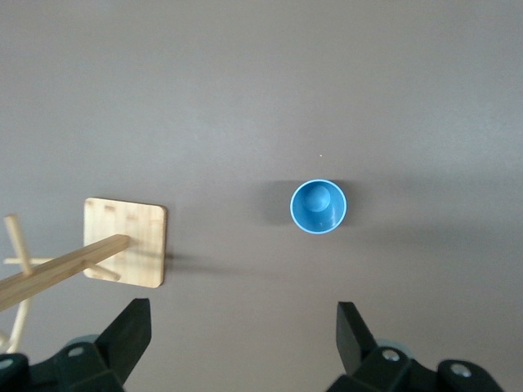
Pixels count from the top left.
The approach-axis offset between the TCP and the slanted peg rack near (57,270) is 25.3 cm.
The left/right displacement of the slanted peg rack near (57,270) relative to the tool tip is 26.7 cm to the left.
